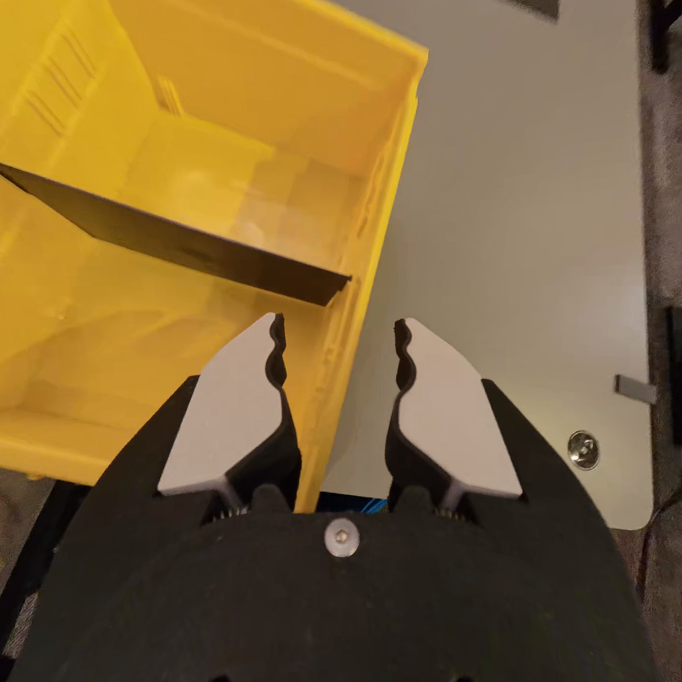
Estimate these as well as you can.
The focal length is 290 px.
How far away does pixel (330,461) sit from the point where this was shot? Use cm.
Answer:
22.7 cm.
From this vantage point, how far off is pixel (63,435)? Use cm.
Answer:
That's 17.3 cm.
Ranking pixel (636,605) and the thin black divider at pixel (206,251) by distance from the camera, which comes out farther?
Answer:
My answer is the thin black divider at pixel (206,251).
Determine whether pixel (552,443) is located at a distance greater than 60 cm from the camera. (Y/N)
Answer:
N
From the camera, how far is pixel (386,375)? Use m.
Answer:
Roughly 0.246 m.
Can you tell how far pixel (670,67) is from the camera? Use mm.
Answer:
The camera is 1487 mm from pixel (670,67).
